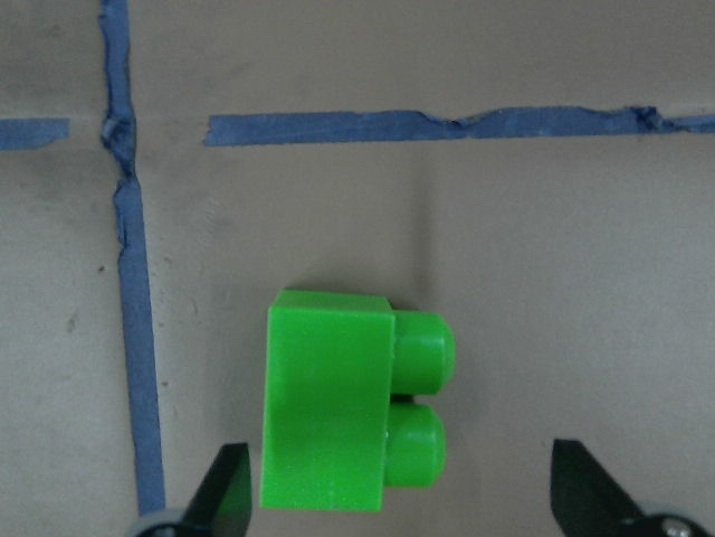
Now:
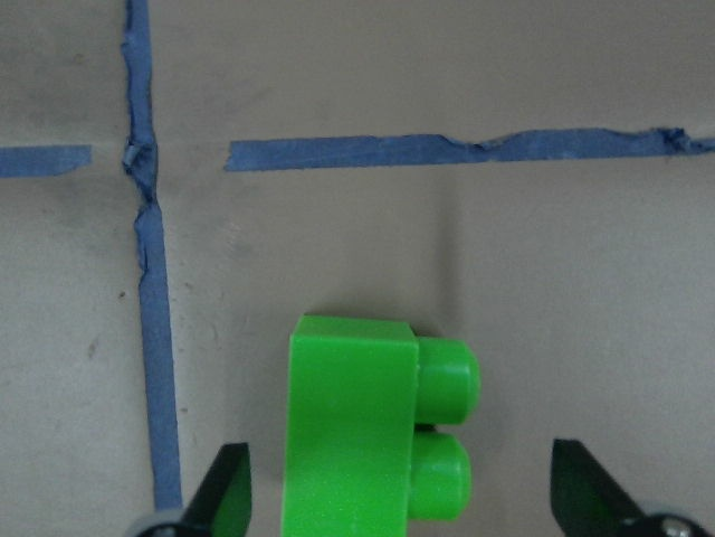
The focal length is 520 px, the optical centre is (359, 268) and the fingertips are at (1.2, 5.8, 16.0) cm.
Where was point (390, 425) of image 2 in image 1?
[366, 395]
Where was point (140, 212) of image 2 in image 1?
[118, 186]
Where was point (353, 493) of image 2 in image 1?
[331, 463]
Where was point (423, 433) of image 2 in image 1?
[399, 403]
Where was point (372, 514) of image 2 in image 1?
[349, 482]
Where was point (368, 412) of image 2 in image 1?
[345, 383]
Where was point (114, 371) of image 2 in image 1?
[94, 346]
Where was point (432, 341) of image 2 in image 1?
[409, 315]
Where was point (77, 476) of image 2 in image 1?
[58, 449]
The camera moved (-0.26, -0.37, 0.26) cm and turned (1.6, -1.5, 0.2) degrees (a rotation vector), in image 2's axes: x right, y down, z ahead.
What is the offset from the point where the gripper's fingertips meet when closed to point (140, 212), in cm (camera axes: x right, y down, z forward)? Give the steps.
Match in image 1: (118, 186)
Lens distortion: small
Corrected for the turn = (118, 186) rotated by (-1.6, 1.5, -0.2) degrees = (135, 202)
Parallax in y = 202 − 212 = -10 px
Pixels from centre = 202 − 268 = -66 px
Depth = (focal length × move down − pixels from centre × move ahead) / parallax = (520 × (-0.37) − (-66) × 0.26) / (-10) = (-192.4 − (-17.16)) / (-10) = -175.24 / (-10) = 17.5 cm
Right of the camera = (x − centre x) × depth / focal length = (140 − 359) × 17.5 / 520 = -7.4 cm
Down from the camera = (y − centre y) × depth / focal length = (212 − 268) × 17.5 / 520 = -1.9 cm
From the fingertips = (right, down, depth) − fingertips = (-7.4, -1.9, 17.5) − (1.2, 5.8, 16.0) = (-8.6, -7.7, 1.5) cm
Between the fingers? no
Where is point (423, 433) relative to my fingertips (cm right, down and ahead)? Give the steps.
Match in image 1: (399, 403)
Lens distortion: small
Corrected for the turn = (399, 403) rotated by (-1.6, 1.5, -0.2) degrees = (414, 419)
Parallax in y = 419 − 433 = -14 px
Pixels from centre = 419 − 268 = 151 px
Depth = (focal length × move down − pixels from centre × move ahead) / parallax = (520 × (-0.37) − 151 × 0.26) / (-14) = (-192.4 − 39.26) / (-14) = -231.66 / (-14) = 16.5 cm
Right of the camera = (x − centre x) × depth / focal length = (423 − 359) × 16.5 / 520 = 2.0 cm
Down from the camera = (y − centre y) × depth / focal length = (433 − 268) × 16.5 / 520 = 5.2 cm
From the fingertips = (right, down, depth) − fingertips = (2.0, 5.2, 16.5) − (1.2, 5.8, 16.0) = (0.8, -0.6, 0.5) cm
Between the fingers? maybe
